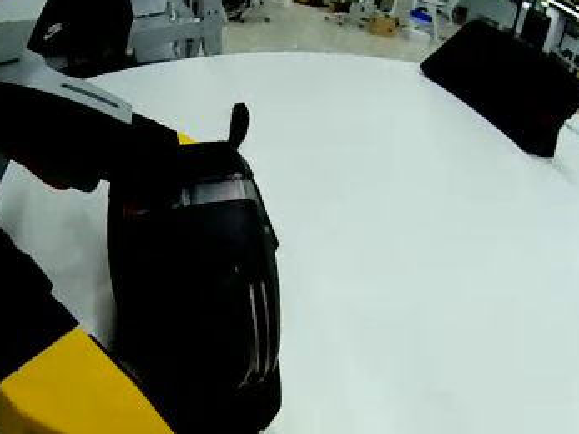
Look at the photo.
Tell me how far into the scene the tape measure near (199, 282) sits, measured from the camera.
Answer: 3.2 in.
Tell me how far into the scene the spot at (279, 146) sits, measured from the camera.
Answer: 10.6 in.
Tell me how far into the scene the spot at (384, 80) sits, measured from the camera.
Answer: 17.0 in.
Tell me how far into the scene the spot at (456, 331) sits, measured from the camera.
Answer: 6.6 in.
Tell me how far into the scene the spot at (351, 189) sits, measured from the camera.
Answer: 9.4 in.
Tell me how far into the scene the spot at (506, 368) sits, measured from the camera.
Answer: 6.0 in.
